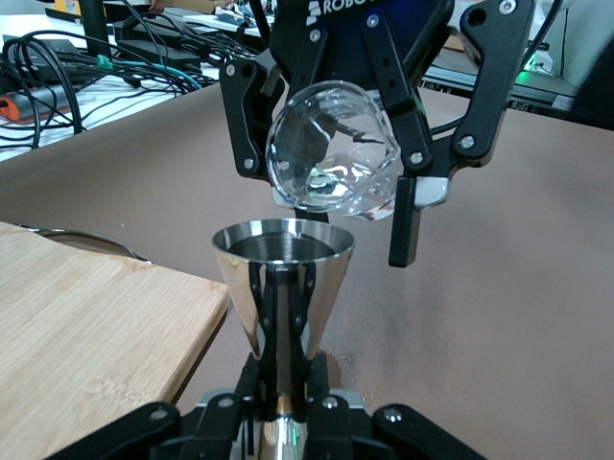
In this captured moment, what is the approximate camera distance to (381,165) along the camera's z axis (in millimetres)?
166

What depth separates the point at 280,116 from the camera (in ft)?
0.572

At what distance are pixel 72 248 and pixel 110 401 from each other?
5.26 inches

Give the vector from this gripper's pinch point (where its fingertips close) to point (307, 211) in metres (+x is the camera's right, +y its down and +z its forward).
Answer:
(0.009, -0.073, 0.016)

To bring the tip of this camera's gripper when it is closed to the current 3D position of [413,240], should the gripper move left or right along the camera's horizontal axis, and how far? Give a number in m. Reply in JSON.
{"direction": "right", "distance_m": 0.056}

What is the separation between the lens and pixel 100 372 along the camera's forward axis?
7.47 inches

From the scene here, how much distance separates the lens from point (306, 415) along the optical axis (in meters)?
0.128

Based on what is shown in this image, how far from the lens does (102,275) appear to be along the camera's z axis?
0.247 meters

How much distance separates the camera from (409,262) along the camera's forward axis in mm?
168

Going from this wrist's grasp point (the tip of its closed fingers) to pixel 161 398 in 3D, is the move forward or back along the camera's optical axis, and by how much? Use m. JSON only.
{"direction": "forward", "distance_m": 0.021}

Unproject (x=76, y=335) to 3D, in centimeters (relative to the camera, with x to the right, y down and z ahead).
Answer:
(-13.1, 5.7, 20.5)

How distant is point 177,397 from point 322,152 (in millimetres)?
151

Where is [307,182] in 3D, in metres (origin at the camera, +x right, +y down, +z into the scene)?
(-0.001, -0.024, 0.177)

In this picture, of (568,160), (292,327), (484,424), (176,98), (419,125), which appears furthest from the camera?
(568,160)

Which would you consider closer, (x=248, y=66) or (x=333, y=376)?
(x=248, y=66)

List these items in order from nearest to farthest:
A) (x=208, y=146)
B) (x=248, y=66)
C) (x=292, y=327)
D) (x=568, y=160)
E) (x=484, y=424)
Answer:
(x=292, y=327) < (x=248, y=66) < (x=484, y=424) < (x=208, y=146) < (x=568, y=160)

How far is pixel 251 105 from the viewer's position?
202 millimetres

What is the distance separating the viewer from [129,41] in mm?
853

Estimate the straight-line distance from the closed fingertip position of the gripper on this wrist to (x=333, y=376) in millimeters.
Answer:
75

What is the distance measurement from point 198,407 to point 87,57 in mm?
733

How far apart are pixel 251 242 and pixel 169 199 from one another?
0.857 feet

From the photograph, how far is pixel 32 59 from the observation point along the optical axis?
513mm

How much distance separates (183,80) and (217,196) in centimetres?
45.9

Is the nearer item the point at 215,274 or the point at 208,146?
the point at 215,274

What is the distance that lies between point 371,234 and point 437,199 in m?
0.216

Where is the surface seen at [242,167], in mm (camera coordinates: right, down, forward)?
(-37, -36, 201)

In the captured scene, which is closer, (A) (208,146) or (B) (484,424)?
(B) (484,424)
